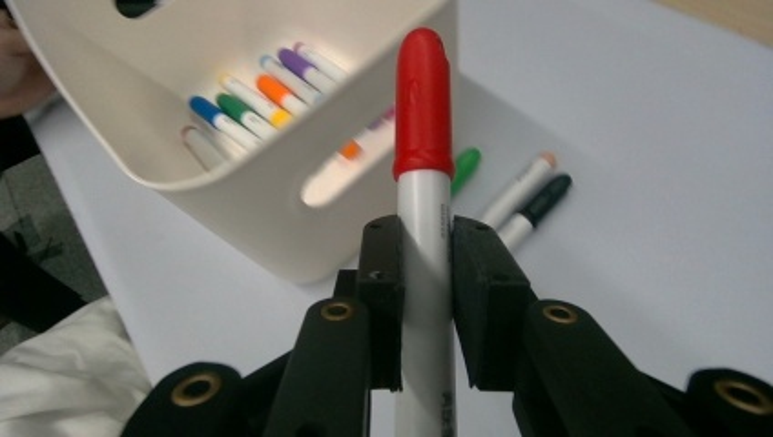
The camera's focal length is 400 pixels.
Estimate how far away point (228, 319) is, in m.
0.28
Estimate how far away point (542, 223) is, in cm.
27.3
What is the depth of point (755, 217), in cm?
25.0
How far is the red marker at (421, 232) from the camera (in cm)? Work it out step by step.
Real size ≈ 1.1 cm
Endpoints: (404, 233), (449, 232)
Apparent size = √((449 - 404)² + (233 - 232)²) = 45 px
Distance from the camera = focal length · real size / apparent size = 400 · 1.1 / 45 = 9.8 cm
